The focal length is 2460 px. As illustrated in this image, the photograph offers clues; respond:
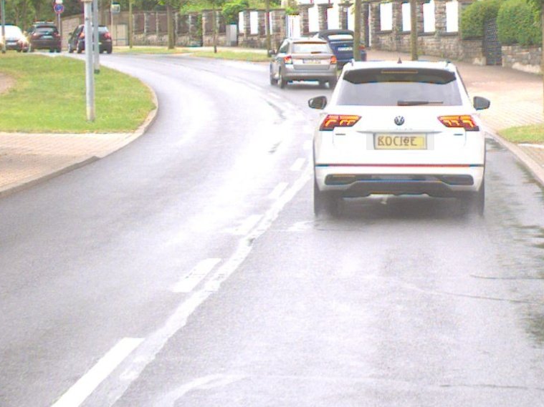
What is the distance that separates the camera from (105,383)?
12.8 meters

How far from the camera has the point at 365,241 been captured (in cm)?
2262

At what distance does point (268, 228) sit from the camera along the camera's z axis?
24436mm

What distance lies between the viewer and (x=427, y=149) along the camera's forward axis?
24681 mm

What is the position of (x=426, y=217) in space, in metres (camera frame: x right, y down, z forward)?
(1.64, 0.14, 25.96)

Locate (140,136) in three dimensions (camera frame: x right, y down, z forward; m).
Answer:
(-2.42, -1.21, 45.18)

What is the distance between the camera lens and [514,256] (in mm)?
20832

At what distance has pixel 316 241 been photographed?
74.1ft

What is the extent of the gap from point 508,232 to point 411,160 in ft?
4.99

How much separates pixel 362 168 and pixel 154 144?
18541mm

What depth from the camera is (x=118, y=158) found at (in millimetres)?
38023

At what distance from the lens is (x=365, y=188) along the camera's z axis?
81.6 ft

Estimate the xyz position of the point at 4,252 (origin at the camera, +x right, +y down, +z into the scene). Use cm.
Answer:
(-234, 42, 2172)

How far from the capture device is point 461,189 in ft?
81.2
